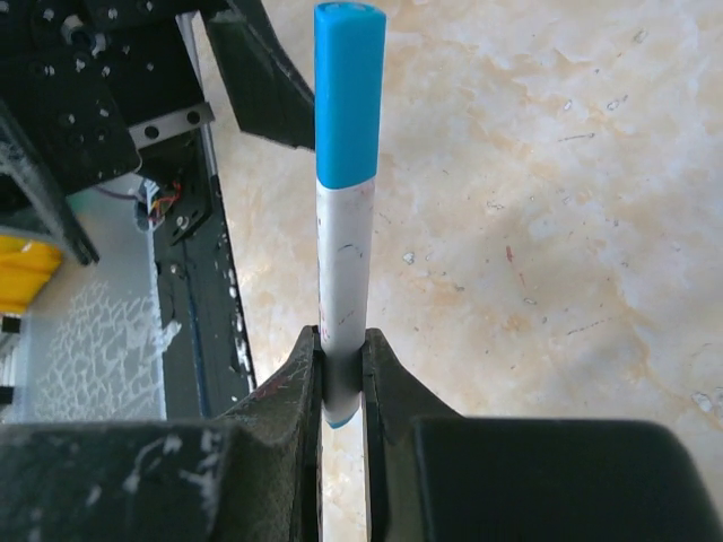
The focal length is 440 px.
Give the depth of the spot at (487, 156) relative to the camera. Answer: 27.8 centimetres.
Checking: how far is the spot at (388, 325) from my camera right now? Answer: 29.4 centimetres.
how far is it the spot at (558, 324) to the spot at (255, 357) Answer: 23.8 centimetres.
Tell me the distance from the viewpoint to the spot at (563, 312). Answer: 22.9 centimetres.
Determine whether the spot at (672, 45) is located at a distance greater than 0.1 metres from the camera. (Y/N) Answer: Y.
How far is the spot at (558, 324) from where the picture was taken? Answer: 22.9 centimetres.
